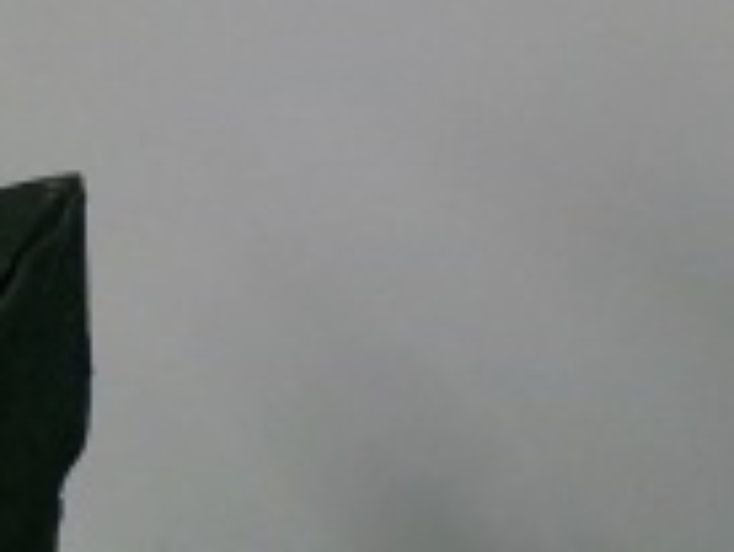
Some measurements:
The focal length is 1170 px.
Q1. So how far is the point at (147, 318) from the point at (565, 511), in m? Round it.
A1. Approx. 0.07 metres

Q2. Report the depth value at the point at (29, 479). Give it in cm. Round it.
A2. Approx. 8 centimetres

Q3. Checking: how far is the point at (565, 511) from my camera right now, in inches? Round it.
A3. Approx. 6 inches

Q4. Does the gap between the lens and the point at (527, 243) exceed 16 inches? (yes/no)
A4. No

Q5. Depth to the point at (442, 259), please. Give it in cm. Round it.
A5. Approx. 19 centimetres

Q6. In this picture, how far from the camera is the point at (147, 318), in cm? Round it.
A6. Approx. 19 centimetres

